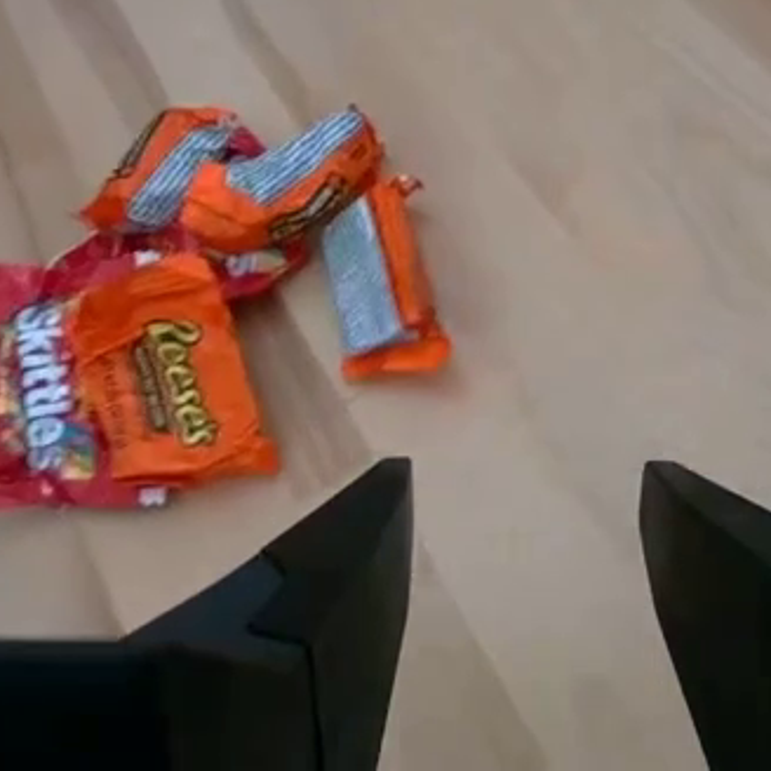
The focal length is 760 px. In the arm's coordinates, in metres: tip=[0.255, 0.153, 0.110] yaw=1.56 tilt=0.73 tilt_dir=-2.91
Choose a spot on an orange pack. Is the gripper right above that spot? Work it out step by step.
Orange pack: pixel (161, 370)
Where the gripper would land: (588, 553)
Error right in the picture ~ -0.129 m
Error up in the picture ~ 0.056 m
Picture right, in the arm's axes = (cos(yaw), sin(yaw)) = (cos(1.56), sin(1.56)) = (0.011, 1.000)
Picture up, in the arm's axes = (-sin(yaw), cos(yaw)) = (-1.000, 0.011)
Move = error right * picture right + error up * picture up = -0.129 * (0.011, 1.000) + 0.056 * (-1.000, 0.011) = (-0.057, -0.128) m
Goal = tip + move = (0.255, 0.153) + (-0.057, -0.128) = (0.198, 0.025) m
Length of the move = sqrt((-0.057)**2 + (-0.128)**2) = 0.140 m
Lined up (within 0.02 m)? 0.140 >= 0.02, so no
